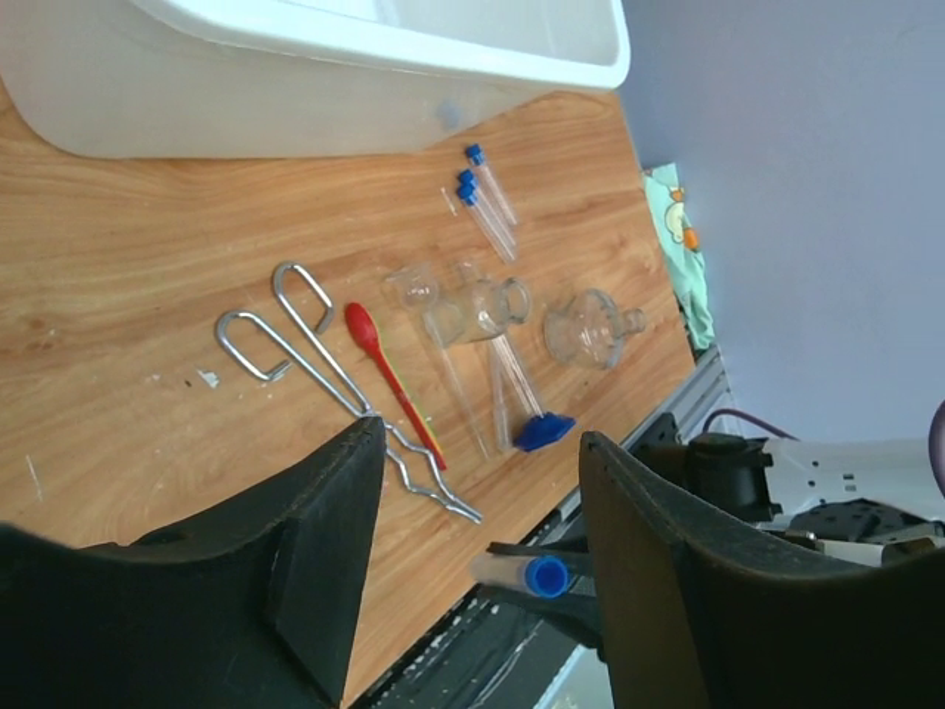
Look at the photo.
To lose sight of the white bin at (x=110, y=77) as quickly as possible by panning, which way should the camera go, left or right?
Answer: Right
Laying a cloth over one half of the frame, left or right, which half leaves the part of the white bin at (x=110, y=77) uncovered?
Answer: Right
